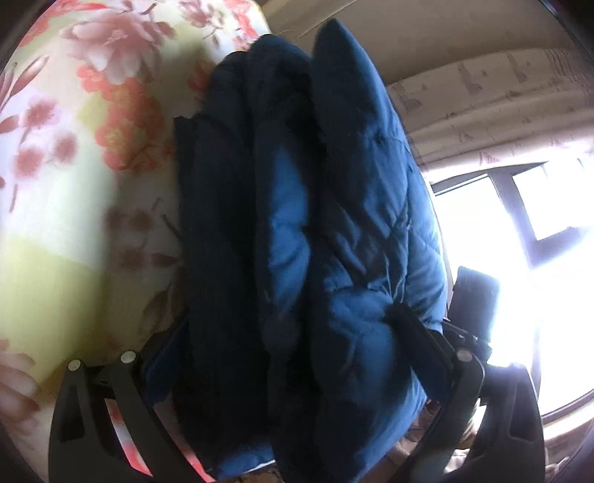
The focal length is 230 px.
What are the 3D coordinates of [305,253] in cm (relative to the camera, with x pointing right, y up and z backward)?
(0.3, -0.3, -8.5)

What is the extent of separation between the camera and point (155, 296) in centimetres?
10.1

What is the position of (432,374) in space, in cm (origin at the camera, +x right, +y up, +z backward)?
(5.2, -4.9, -6.6)

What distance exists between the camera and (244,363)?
0.283 feet

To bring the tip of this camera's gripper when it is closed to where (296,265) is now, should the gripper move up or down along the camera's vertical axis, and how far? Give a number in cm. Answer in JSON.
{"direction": "up", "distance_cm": 2.8}

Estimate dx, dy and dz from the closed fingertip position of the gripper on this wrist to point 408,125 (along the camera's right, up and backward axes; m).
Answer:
(0.514, 0.589, -0.729)

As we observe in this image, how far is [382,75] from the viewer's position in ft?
3.151

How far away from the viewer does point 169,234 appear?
0.114m

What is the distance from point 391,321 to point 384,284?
0.75 inches

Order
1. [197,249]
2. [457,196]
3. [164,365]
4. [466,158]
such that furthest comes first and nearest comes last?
[457,196]
[466,158]
[197,249]
[164,365]

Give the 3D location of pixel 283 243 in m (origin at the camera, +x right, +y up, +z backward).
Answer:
(-0.005, 0.001, -0.080)

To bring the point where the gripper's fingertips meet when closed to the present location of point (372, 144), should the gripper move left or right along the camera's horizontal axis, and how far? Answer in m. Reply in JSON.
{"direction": "right", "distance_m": 0.032}

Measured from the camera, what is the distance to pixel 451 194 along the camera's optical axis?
1085 millimetres

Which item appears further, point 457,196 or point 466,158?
point 457,196

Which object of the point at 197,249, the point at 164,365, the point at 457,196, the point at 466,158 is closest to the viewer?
the point at 164,365

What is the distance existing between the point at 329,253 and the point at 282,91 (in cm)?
8.4

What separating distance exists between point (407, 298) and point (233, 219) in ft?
0.288

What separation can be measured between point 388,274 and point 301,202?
0.149ft

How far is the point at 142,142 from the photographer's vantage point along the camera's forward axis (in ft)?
0.324

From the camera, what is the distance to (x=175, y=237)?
11.7cm

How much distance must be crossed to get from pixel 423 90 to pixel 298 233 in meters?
1.161

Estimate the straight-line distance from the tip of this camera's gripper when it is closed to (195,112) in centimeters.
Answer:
15.7

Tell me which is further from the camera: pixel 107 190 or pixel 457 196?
pixel 457 196

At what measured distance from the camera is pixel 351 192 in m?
0.087

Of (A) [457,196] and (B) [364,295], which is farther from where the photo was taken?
(A) [457,196]

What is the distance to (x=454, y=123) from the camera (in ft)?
2.251
